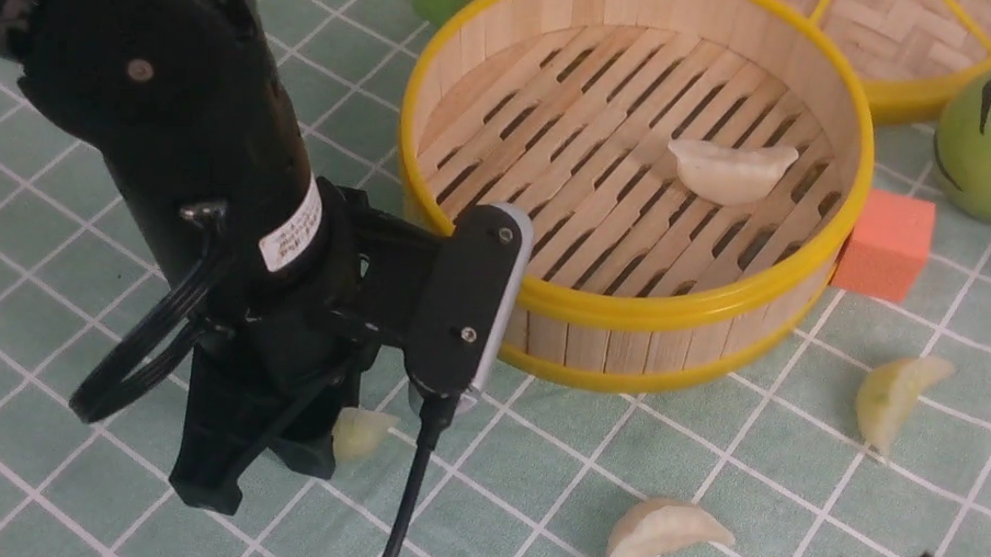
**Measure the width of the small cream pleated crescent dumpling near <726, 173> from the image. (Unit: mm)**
27 millimeters

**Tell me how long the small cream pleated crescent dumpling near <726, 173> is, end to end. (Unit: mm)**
49 millimeters

